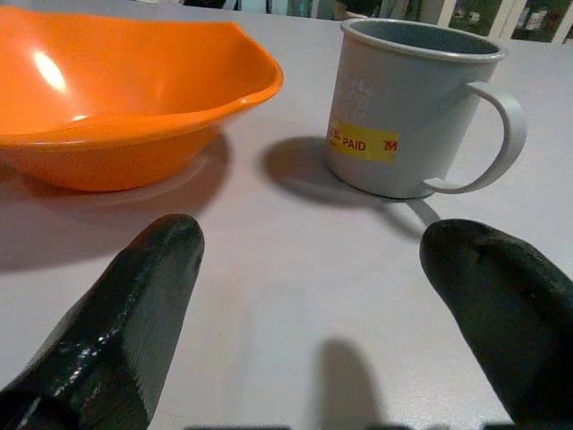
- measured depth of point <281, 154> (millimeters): 233
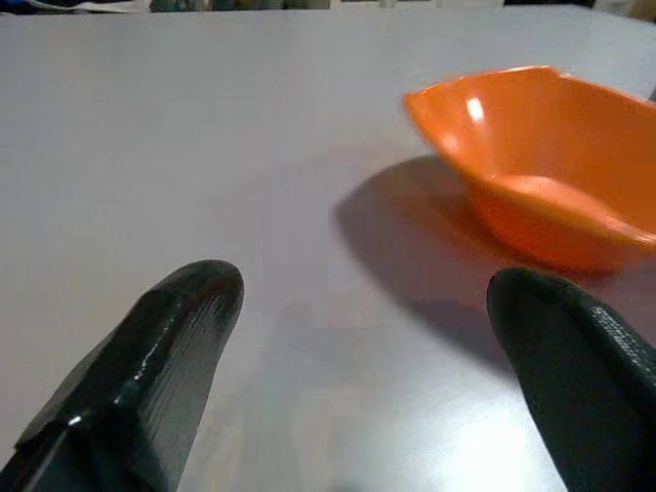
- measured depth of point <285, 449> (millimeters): 131
